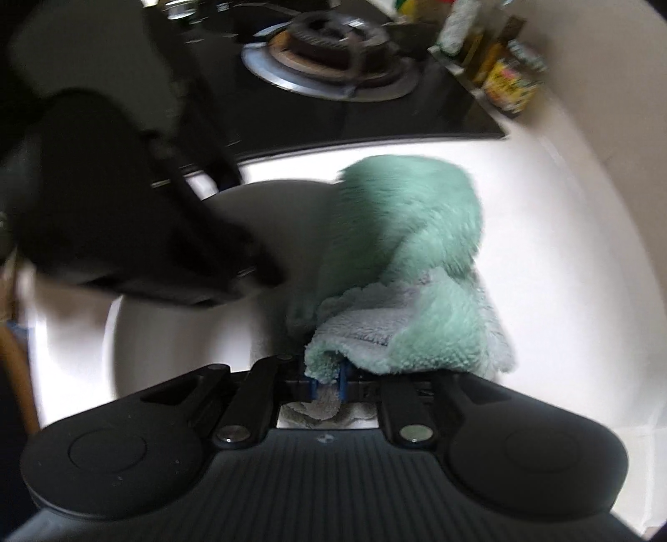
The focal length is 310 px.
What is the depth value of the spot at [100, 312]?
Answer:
Around 17.6 cm.
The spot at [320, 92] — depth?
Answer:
About 27.6 cm.
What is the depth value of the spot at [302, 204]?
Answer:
Looks like 15.4 cm.
